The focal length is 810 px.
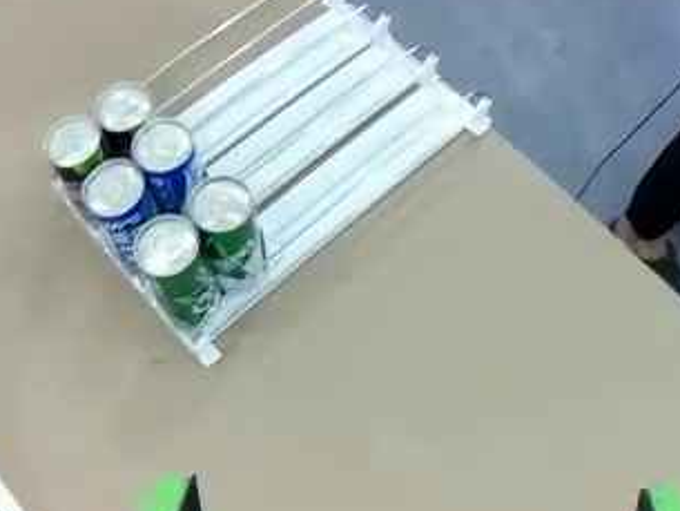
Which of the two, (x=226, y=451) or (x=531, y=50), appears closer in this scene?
(x=226, y=451)

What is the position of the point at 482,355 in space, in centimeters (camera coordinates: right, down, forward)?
(13.0, 9.2, 72.5)

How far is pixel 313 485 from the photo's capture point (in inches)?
26.71

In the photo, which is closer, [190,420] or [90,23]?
[190,420]

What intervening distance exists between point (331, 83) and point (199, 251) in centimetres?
28.6

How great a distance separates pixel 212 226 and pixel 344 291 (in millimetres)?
173

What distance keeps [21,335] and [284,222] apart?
0.280 m

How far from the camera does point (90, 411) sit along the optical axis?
27.82 inches

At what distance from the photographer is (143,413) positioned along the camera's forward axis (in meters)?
0.706

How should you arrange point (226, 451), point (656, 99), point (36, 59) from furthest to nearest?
1. point (656, 99)
2. point (36, 59)
3. point (226, 451)

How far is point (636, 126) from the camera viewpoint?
186.7 cm

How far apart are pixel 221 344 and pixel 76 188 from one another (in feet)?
0.645

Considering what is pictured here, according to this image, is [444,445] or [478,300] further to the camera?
[478,300]

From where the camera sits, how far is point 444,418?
70.1 centimetres

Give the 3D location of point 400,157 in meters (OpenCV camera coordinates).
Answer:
(0.060, -0.099, 0.803)

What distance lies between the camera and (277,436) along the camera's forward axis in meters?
0.696

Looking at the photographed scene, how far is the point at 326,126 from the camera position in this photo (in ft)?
2.684

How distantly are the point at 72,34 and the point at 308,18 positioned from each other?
0.277 m

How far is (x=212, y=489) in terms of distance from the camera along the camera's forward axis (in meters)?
0.678

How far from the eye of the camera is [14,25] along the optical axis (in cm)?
89.1

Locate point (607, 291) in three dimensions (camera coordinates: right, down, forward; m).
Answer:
(0.258, 0.034, 0.748)

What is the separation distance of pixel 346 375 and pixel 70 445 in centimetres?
26.3

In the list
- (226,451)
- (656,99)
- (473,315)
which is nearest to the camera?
(226,451)
